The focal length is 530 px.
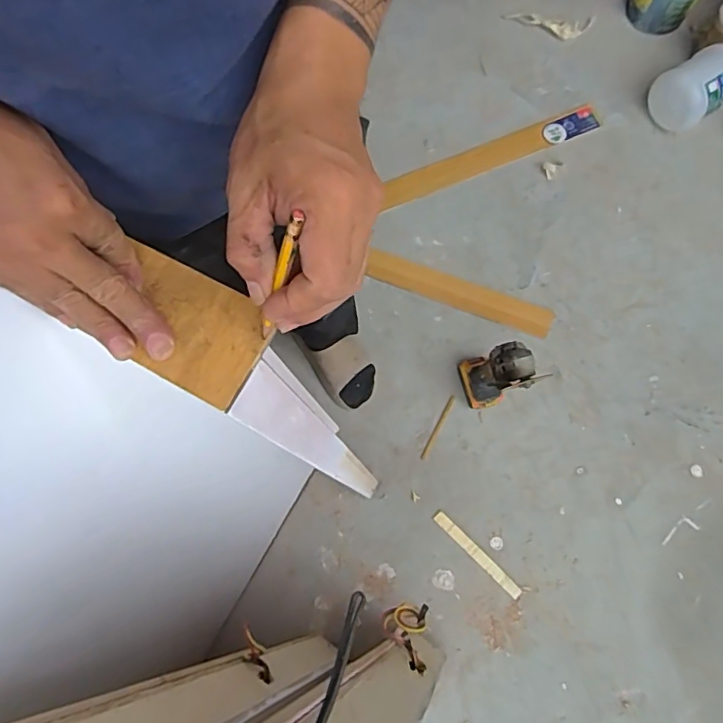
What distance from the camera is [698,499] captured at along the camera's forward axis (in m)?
1.175

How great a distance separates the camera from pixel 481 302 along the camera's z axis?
1299mm

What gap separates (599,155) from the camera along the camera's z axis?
1410 millimetres

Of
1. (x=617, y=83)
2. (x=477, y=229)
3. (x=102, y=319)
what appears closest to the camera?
(x=102, y=319)

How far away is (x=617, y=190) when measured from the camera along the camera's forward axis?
54.56 inches

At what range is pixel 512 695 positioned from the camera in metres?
1.072

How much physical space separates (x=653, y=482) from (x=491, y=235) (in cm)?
69.6

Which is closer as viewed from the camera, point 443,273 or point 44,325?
point 44,325

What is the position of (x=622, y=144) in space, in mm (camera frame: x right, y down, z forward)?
(700, -583, 1415)

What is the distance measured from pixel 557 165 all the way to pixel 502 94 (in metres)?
0.268

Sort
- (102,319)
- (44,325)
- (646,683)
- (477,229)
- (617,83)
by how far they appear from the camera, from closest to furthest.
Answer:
(102,319) < (44,325) < (646,683) < (477,229) < (617,83)

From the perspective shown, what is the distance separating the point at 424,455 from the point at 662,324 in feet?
2.229

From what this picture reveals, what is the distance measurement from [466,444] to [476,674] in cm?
47.2

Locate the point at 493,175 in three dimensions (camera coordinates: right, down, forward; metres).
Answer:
(0.344, -0.483, 1.371)

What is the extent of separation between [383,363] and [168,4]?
104.9cm

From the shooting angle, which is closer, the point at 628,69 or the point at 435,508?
the point at 435,508

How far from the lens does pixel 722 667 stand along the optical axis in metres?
1.065

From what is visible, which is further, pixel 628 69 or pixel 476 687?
pixel 628 69

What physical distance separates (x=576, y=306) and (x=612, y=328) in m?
0.097

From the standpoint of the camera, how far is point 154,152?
32.8 cm

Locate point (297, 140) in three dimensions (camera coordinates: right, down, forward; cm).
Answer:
(-3.2, -11.0, 26.4)

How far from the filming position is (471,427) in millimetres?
1232

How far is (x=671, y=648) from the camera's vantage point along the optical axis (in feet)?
3.549
